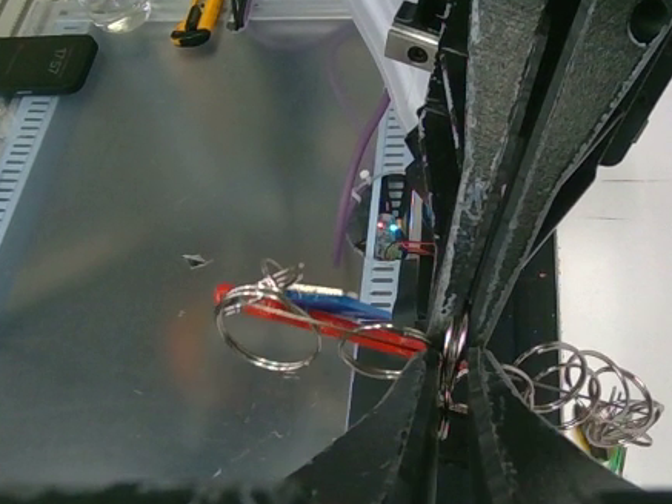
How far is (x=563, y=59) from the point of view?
0.13 meters

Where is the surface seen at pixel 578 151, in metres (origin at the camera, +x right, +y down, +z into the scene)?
(0.051, -0.022, 0.135)

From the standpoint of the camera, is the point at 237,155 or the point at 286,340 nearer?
the point at 286,340

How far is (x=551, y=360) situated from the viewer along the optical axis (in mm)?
499

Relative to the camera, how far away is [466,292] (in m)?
0.14

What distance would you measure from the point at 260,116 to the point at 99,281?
21.6 centimetres

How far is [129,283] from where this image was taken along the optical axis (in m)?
0.61

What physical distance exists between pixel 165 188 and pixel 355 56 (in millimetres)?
233

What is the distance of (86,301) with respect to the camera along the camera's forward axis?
614 millimetres

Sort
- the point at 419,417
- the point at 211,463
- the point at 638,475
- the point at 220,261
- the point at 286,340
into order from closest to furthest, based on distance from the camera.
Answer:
the point at 419,417, the point at 638,475, the point at 211,463, the point at 286,340, the point at 220,261

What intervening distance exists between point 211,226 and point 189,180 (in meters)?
0.06

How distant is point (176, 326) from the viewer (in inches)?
22.96

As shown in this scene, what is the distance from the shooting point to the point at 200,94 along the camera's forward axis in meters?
0.71

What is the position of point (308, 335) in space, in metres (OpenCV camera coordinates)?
(-0.021, 0.069, 0.554)

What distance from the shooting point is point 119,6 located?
788mm

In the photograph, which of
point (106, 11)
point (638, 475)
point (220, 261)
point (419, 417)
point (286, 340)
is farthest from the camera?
point (106, 11)

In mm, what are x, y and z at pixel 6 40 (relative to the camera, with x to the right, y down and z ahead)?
(-341, -223, 785)

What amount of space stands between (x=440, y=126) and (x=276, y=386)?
0.38 meters

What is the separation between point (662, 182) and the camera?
55.9cm

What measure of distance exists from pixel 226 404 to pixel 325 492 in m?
0.48

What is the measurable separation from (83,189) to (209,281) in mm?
172

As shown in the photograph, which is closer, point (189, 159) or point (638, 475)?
point (638, 475)

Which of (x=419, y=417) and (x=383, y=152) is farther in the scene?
(x=383, y=152)
